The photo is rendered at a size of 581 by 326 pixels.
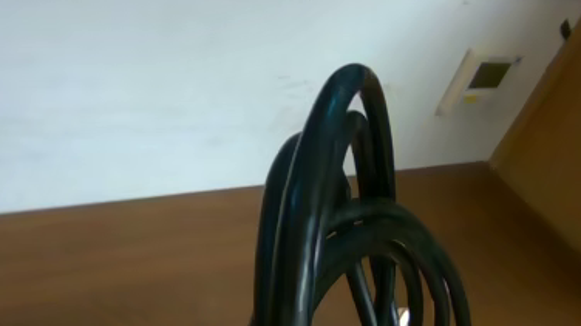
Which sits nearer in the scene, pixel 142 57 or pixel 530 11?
pixel 142 57

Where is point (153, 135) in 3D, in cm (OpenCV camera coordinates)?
(-18.4, -3.7, 67.2)

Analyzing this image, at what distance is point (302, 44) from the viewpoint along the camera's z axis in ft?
2.25

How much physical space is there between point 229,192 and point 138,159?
6.50 inches

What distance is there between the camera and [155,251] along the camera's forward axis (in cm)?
66.4

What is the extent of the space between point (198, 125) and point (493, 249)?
1.804 feet

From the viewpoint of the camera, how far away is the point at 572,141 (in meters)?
0.96

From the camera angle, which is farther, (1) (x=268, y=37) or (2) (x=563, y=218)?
(2) (x=563, y=218)

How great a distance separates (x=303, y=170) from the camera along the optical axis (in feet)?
0.28

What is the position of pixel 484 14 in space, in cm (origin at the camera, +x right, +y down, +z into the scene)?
(30.5, -23.3, 80.6)

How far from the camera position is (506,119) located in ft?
3.37

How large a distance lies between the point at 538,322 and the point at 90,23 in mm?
746

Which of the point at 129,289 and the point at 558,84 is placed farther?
the point at 558,84

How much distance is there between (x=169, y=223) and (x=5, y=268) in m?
0.21

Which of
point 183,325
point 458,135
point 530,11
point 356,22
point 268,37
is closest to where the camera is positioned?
point 183,325

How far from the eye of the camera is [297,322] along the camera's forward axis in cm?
7.7

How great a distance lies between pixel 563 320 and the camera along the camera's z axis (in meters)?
0.78

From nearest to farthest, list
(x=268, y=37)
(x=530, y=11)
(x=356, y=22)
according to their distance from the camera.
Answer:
(x=268, y=37), (x=356, y=22), (x=530, y=11)

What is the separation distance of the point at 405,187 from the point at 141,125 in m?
0.51

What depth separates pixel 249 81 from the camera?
2.250ft

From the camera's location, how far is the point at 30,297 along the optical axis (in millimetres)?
563

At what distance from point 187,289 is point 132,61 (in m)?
0.29

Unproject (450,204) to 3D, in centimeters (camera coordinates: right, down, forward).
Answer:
(29.7, 7.9, 94.0)
